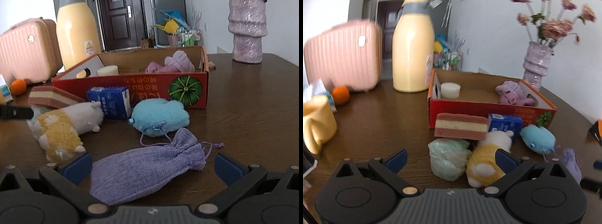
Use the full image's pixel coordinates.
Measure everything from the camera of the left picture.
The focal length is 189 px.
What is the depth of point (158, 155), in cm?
19.6
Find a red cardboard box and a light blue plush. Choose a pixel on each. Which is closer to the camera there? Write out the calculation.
Red cardboard box: pixel (153, 85), depth: about 32.7 cm
Light blue plush: pixel (159, 116), depth: about 27.1 cm
Depths: 27.1 < 32.7
Closer: light blue plush
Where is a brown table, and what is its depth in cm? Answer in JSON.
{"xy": [267, 104], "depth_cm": 32.7}
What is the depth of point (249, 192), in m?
0.072
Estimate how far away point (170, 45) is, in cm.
286.4
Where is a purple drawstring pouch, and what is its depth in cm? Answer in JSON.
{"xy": [145, 170], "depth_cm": 18.2}
